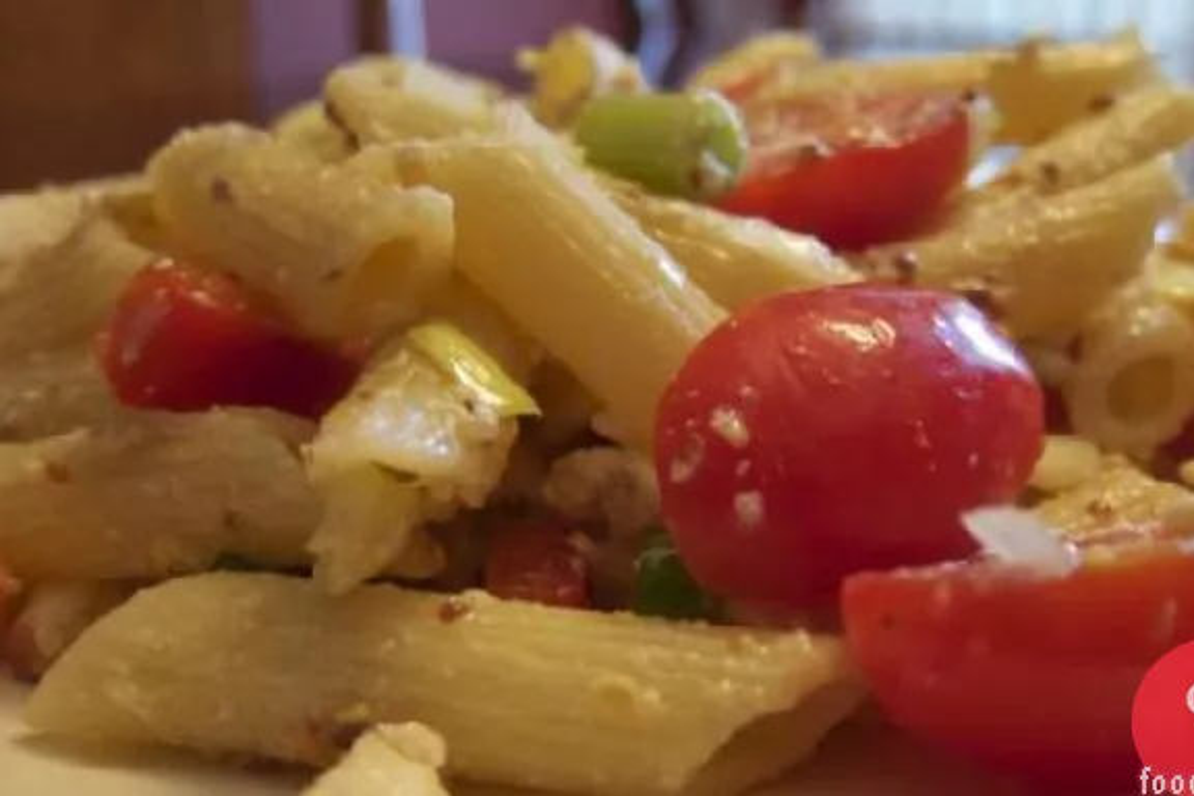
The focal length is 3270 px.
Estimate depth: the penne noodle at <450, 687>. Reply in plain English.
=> By my estimate, the penne noodle at <450, 687> is 0.198 metres from the camera.
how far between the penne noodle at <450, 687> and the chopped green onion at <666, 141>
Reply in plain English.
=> The segment joining the penne noodle at <450, 687> and the chopped green onion at <666, 141> has a length of 0.058 metres.
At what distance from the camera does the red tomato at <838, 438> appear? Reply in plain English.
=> The camera's distance to the red tomato at <838, 438> comes out to 0.194 metres.
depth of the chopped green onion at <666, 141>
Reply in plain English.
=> The chopped green onion at <666, 141> is at a depth of 0.241 metres.
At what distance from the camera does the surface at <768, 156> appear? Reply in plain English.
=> The range from the camera to the surface at <768, 156> is 0.249 metres.
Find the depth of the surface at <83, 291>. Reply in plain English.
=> The surface at <83, 291> has a depth from the camera of 0.239 metres.
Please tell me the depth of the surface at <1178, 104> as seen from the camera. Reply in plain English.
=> The surface at <1178, 104> is at a depth of 0.263 metres.
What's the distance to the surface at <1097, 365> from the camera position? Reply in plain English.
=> Seen from the camera, the surface at <1097, 365> lies at a depth of 0.236 metres.
